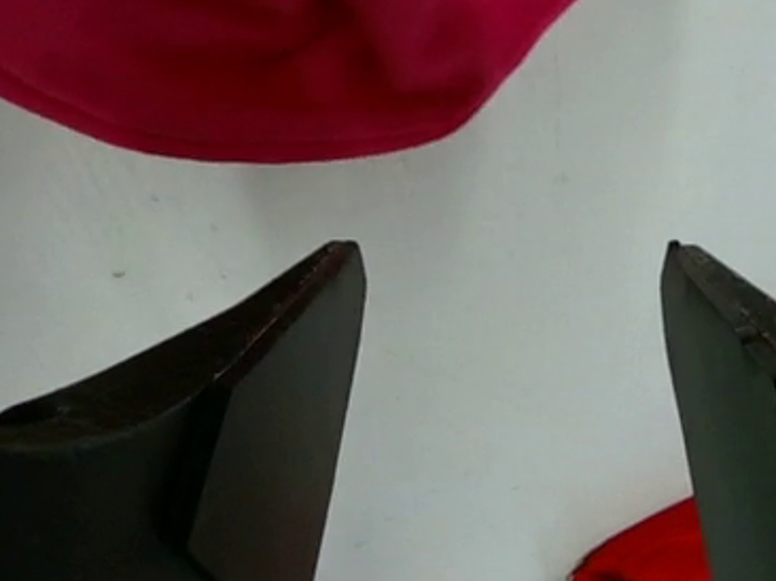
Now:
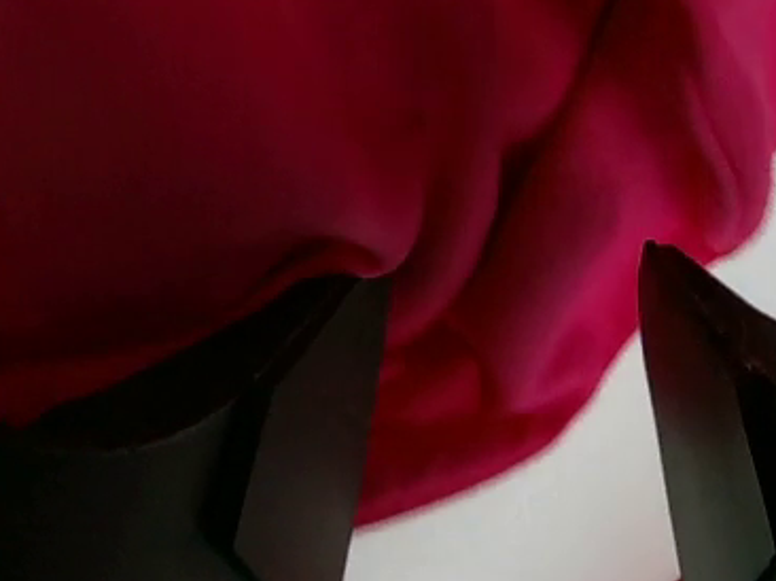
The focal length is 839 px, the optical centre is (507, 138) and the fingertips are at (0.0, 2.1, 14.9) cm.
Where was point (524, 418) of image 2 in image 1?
[411, 98]
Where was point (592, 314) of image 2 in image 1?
out of view
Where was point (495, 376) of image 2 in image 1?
[375, 43]
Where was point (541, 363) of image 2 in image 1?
[418, 33]
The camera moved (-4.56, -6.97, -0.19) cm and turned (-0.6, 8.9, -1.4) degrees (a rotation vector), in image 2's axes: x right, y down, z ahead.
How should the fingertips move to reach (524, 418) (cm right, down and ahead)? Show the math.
Match in image 1: (411, 98)
Lens distortion: small
Corrected for the turn = (411, 98) rotated by (0.6, -8.9, 1.4) degrees = (277, 84)
Disparity in y = 84 - 418 = -334 px
Pixels from centre = 84 - 138 = -54 px
Depth = (focal length * move down - pixels from centre * move ahead) / disparity = (839 * (-6.97) - (-54) * (-0.19)) / (-334) = (-5847.83 - 10.26) / (-334) = -5858.09 / (-334) = 17.5 cm
Right of the camera = (x - centre x) * depth / focal length = (524 - 507) * 17.5 / 839 = 0.4 cm
Down from the camera = (y - centre y) * depth / focal length = (418 - 138) * 17.5 / 839 = 5.8 cm
Offset = (right, down, depth) - fingertips = (0.4, 5.8, 17.5) - (0.0, 2.1, 14.9) = (0.4, 3.7, 2.6) cm
Between the fingers? no
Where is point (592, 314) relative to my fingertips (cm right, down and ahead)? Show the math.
Match in image 1: out of view, so can't triangulate
Depth ~ 15.9 cm
Right of the camera = (x - centre x) * depth / focal length = (592 - 507) * 15.9 / 839 = 1.6 cm
Down from the camera = (y - centre y) * depth / focal length = (314 - 138) * 15.9 / 839 = 3.3 cm
Offset = (right, down, depth) - fingertips = (1.6, 3.3, 15.9) - (0.0, 2.1, 14.9) = (1.6, 1.2, 1.0) cm
Between the fingers? maybe
